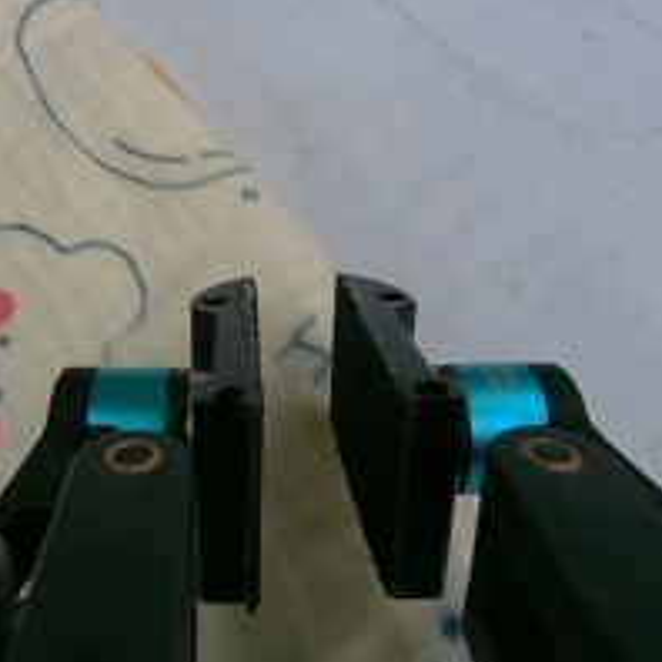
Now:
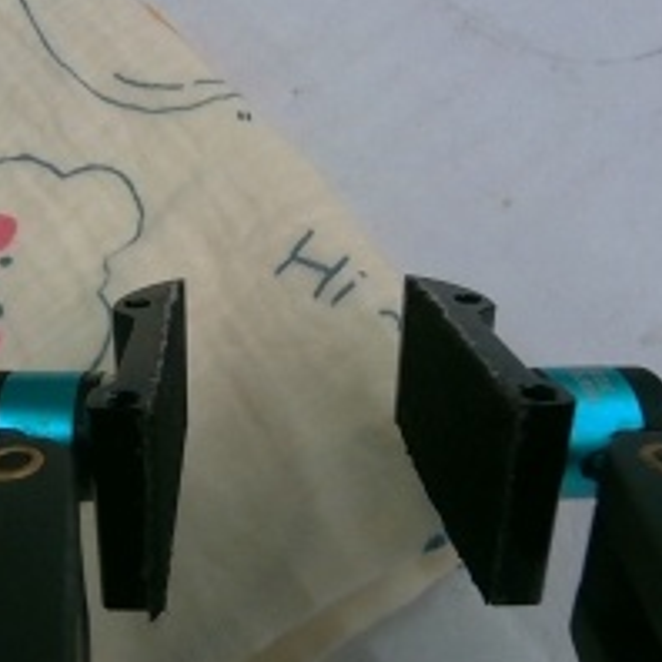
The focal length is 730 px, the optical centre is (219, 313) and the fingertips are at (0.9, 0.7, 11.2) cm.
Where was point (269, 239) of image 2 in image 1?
[270, 325]
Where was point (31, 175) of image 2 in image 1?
[30, 248]
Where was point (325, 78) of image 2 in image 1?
[333, 140]
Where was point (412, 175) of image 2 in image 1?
[420, 254]
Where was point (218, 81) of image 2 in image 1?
[224, 153]
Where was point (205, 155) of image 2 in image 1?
[209, 236]
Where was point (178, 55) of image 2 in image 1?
[183, 122]
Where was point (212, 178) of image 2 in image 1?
[215, 261]
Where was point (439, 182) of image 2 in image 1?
[447, 262]
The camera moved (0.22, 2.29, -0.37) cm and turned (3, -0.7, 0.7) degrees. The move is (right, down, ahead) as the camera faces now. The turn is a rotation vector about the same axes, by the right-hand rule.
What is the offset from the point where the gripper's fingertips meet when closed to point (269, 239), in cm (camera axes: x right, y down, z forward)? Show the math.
Match in image 1: (270, 325)
Lens distortion: small
Without the rotation = (270, 325) rotated by (-3, 0.7, -0.7) degrees = (279, 363)
Disparity in y = 363 − 239 = 124 px
Pixels from centre = 363 − 313 = 50 px
Depth = (focal length × move down − pixels from centre × move ahead) ÷ disparity = (730 × 2.29 − 50 × (-0.37)) ÷ 124 = (1671.7 − (-18.5)) ÷ 124 = 1690.2 ÷ 124 = 13.6 cm
Right of the camera = (x − centre x) × depth ÷ focal length = (269 − 219) × 13.6 ÷ 730 = 0.9 cm
Down from the camera = (y − centre y) × depth ÷ focal length = (239 − 313) × 13.6 ÷ 730 = -1.4 cm
Offset = (right, down, depth) − fingertips = (0.9, -1.4, 13.6) − (0.9, 0.7, 11.2) = (0.0, -2.1, 2.4) cm
Is that point where the fingertips would close? no
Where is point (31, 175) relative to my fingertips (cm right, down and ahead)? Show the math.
Match in image 1: (30, 248)
Lens distortion: small
Without the rotation = (30, 248) rotated by (-3, 0.7, -0.7) degrees = (40, 289)
Disparity in y = 289 − 175 = 114 px
Pixels from centre = 289 − 313 = -24 px
Depth = (focal length × move down − pixels from centre × move ahead) ÷ disparity = (730 × 2.29 − (-24) × (-0.37)) ÷ 114 = (1671.7 − 8.88) ÷ 114 = 1662.82 ÷ 114 = 14.6 cm
Right of the camera = (x − centre x) × depth ÷ focal length = (31 − 219) × 14.6 ÷ 730 = -3.8 cm
Down from the camera = (y − centre y) × depth ÷ focal length = (175 − 313) × 14.6 ÷ 730 = -2.8 cm
Offset = (right, down, depth) − fingertips = (-3.8, -2.8, 14.6) − (0.9, 0.7, 11.2) = (-4.7, -3.5, 3.4) cm
Is that point where the fingertips would close? no
